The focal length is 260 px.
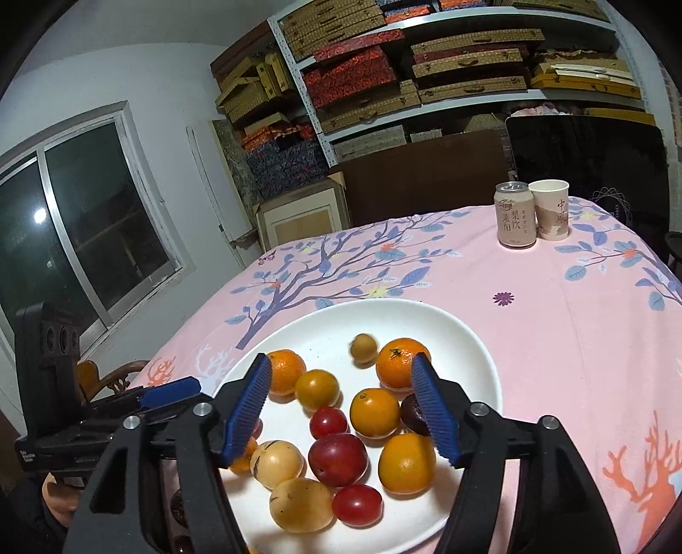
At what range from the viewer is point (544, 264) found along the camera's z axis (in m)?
0.28

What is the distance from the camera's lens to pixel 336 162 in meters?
1.32

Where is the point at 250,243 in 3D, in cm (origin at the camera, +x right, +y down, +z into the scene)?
(-61.5, -31.4, 166.3)

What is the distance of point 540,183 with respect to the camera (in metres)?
0.31

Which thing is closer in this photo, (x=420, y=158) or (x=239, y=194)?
(x=420, y=158)

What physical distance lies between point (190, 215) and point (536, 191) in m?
1.56

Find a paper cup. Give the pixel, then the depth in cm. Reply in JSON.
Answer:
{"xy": [551, 209], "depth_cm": 28.1}

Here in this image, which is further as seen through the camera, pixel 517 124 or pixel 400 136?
pixel 400 136

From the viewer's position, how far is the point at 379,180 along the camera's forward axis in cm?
123.1

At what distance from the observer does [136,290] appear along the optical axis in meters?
1.07

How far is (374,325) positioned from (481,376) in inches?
5.22

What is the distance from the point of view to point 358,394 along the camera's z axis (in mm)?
176

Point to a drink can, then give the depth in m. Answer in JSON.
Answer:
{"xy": [514, 214], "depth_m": 0.305}

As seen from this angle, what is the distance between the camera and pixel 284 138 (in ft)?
4.88

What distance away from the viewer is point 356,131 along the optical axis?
1.17 metres

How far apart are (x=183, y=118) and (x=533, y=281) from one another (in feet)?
6.03

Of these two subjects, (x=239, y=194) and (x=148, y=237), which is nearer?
(x=148, y=237)

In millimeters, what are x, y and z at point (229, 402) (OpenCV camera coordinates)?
(-39, 38, 78)

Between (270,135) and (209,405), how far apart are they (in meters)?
1.78
